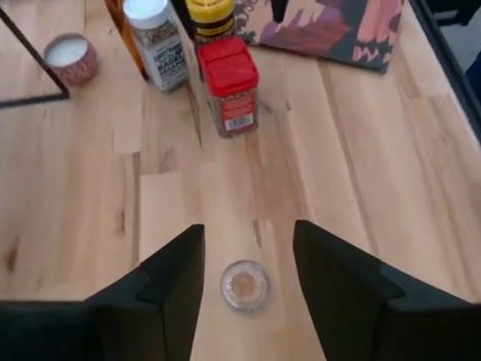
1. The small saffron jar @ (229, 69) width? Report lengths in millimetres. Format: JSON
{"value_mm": 48}
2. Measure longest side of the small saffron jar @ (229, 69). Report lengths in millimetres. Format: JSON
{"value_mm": 96}
